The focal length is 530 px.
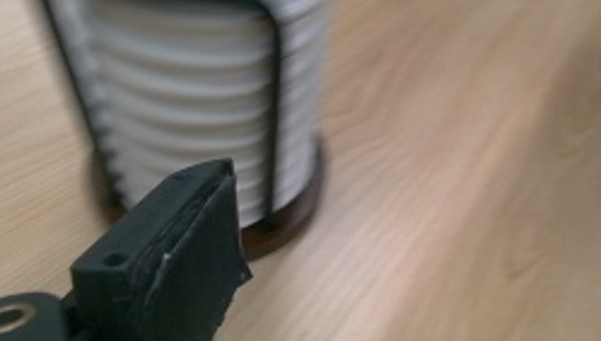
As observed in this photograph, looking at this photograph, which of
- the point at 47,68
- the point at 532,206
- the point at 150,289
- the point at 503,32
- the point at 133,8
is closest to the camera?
the point at 150,289

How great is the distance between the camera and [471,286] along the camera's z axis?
0.765 ft

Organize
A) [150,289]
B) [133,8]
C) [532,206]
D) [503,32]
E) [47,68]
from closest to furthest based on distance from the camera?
[150,289] → [133,8] → [532,206] → [47,68] → [503,32]

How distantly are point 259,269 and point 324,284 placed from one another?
29 millimetres

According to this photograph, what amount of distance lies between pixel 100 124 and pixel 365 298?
0.12m

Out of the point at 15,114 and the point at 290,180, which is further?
the point at 15,114

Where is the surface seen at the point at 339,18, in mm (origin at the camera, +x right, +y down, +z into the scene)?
(28, -107, 367)

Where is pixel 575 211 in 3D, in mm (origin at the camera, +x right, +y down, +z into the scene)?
(150, 23, 267)

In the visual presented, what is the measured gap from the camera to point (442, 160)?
285 mm

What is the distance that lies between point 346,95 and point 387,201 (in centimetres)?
8.0

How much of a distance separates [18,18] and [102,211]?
157 mm

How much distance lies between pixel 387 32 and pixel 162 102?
8.90 inches

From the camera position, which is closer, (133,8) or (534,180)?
(133,8)

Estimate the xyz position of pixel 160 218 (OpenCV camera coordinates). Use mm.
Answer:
(-20, 7, 81)

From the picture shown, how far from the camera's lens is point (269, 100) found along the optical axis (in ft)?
0.58

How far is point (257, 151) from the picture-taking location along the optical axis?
7.78 inches

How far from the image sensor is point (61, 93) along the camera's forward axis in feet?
0.95

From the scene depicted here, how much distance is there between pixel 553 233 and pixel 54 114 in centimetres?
26.0

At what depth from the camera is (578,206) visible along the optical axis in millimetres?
270

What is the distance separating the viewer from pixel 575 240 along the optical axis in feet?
0.83

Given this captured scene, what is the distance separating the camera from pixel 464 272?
0.781 ft

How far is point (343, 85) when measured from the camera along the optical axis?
12.55 inches

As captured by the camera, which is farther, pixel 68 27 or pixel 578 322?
pixel 578 322
